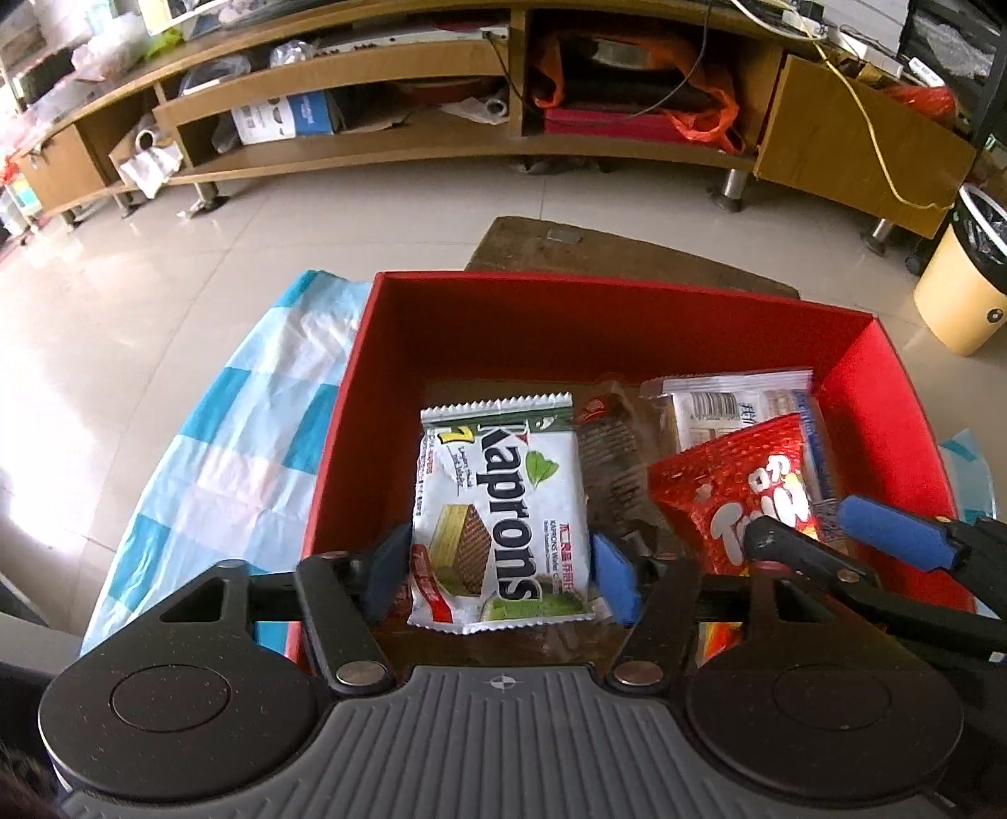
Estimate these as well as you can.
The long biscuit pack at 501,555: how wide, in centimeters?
I'd say 5.7 cm.

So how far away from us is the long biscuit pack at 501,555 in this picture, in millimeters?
That's 144 mm.

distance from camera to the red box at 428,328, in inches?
That's 9.1 in.

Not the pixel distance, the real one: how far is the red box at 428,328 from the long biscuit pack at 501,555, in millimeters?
Estimated: 131 mm.

